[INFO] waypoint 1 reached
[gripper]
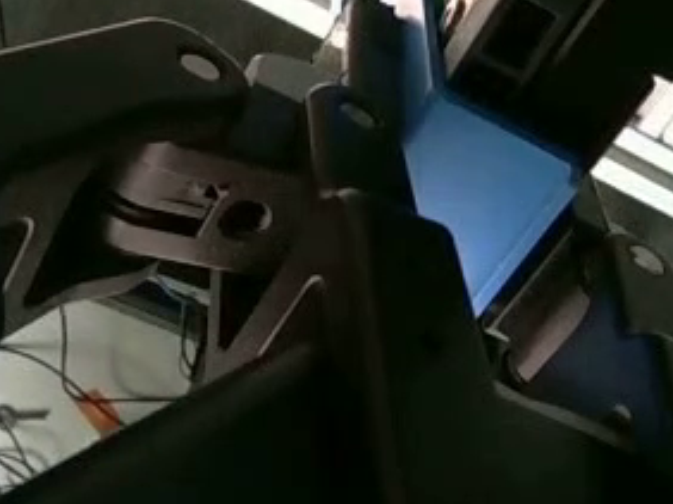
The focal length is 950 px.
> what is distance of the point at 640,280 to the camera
11.9 cm
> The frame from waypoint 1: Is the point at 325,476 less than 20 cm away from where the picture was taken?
yes
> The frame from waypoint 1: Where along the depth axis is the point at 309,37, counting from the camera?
131.9 cm
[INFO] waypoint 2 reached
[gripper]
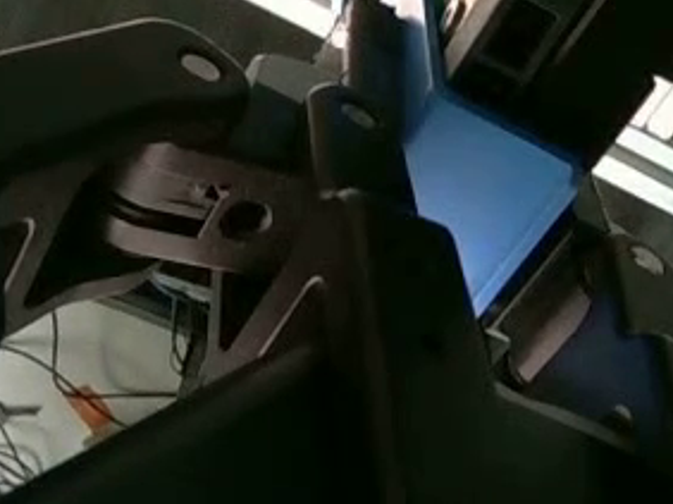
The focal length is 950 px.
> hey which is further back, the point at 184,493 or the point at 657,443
the point at 657,443
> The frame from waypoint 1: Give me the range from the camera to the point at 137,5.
131.9 cm
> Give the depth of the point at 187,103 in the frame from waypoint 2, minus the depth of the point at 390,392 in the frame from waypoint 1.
2.6 cm
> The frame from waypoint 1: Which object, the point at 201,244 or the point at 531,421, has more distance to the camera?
the point at 201,244
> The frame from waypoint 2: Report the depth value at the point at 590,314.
11.9 cm
